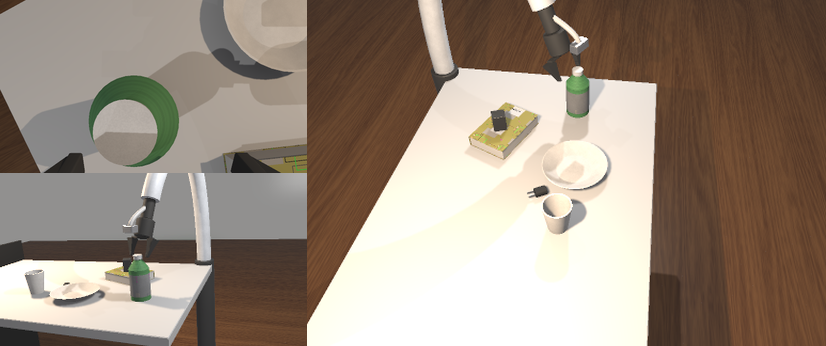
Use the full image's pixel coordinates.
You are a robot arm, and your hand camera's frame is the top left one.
In gripper coordinates, the offset from the fingertips to the plate seen at 275,13 is 18 cm right, 10 cm up and 18 cm forward.
Seen from the wrist camera, the book seen at 280,160 is offset from the fingertips by 16 cm right.
The book seen at 280,160 appears at a camera distance of 18 cm.
